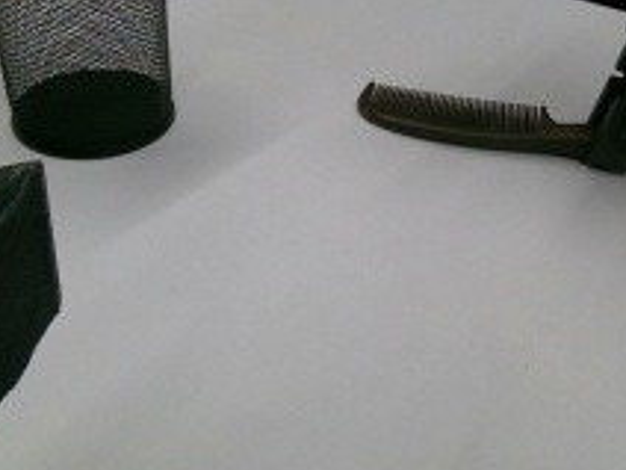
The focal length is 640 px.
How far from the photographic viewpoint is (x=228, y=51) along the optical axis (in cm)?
40.9

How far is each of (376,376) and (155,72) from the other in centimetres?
18.0

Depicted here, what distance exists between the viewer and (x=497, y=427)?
0.708ft

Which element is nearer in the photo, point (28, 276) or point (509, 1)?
point (28, 276)

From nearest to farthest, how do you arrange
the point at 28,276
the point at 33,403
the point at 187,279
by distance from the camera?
the point at 28,276
the point at 33,403
the point at 187,279

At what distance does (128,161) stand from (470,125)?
182mm

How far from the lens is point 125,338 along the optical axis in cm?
23.2

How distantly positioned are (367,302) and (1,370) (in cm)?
18.4

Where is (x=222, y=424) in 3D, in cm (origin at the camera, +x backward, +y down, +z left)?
(-20.9, 6.0, 2.9)

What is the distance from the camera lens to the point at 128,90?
0.299 m

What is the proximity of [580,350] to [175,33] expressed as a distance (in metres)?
0.319

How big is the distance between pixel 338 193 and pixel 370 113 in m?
0.072

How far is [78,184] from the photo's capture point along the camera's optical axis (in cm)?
29.5

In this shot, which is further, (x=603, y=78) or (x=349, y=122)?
(x=603, y=78)

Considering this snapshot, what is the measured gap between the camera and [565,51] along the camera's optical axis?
1.489 ft

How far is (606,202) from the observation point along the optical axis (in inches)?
12.42

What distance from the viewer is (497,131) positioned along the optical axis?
344mm

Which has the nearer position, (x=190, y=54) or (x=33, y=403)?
(x=33, y=403)

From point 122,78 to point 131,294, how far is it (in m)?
0.106

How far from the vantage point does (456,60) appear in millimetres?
425

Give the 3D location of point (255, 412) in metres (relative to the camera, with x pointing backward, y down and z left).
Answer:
(-0.213, 0.057, 0.019)

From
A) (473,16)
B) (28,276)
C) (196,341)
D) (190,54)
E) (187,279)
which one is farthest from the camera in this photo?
(473,16)

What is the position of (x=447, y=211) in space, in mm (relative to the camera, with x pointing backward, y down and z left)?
(-300, -11, -63)
